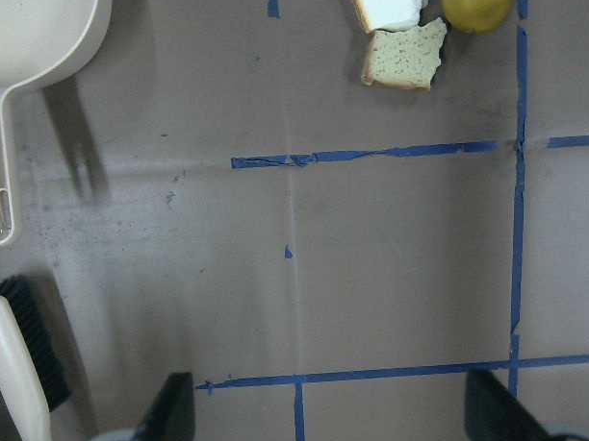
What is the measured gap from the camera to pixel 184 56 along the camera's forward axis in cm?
43.1

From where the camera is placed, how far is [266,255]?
467mm

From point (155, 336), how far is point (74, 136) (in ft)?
0.732

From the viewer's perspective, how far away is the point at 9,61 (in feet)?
1.411

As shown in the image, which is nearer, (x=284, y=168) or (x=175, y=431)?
(x=175, y=431)

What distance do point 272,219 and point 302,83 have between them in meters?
0.139

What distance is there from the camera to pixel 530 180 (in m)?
0.456

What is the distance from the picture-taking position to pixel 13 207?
36.6cm

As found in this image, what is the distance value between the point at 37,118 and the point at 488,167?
453mm

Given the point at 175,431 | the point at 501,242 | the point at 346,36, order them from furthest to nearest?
the point at 501,242
the point at 346,36
the point at 175,431

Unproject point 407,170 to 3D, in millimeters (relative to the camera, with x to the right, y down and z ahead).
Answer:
(114, -51, 453)

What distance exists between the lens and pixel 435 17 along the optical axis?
424mm

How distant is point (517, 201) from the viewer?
46.0cm

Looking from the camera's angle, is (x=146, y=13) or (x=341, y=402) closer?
(x=146, y=13)

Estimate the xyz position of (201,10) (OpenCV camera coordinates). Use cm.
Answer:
(-8.8, -20.0, 42.4)

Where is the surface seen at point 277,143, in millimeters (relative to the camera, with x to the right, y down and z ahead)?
(-17, -77, 447)

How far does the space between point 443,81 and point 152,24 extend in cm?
28.6

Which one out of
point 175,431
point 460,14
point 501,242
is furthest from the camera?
point 501,242

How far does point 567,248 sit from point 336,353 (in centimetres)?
26.7

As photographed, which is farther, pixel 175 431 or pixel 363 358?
pixel 363 358

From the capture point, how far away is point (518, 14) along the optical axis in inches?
16.86

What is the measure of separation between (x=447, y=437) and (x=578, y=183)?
0.312 m

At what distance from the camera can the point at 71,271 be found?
0.469 meters
